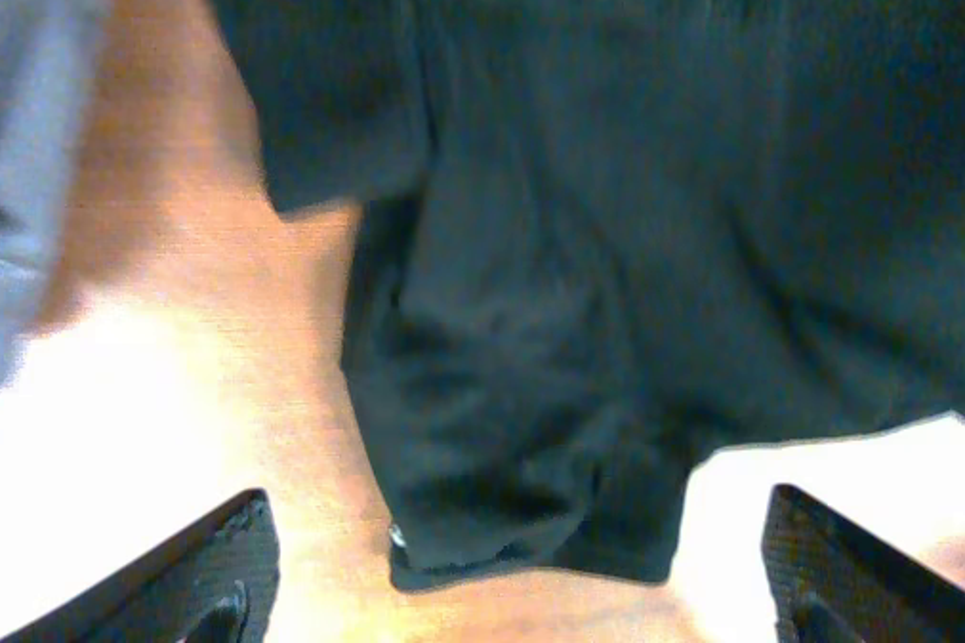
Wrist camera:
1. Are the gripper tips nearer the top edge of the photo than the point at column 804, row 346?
no
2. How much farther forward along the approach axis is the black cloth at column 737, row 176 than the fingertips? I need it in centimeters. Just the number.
19.7
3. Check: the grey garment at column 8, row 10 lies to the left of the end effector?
yes
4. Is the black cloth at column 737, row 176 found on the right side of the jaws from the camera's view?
yes
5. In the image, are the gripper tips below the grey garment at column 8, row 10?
yes
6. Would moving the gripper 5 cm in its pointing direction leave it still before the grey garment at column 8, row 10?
yes
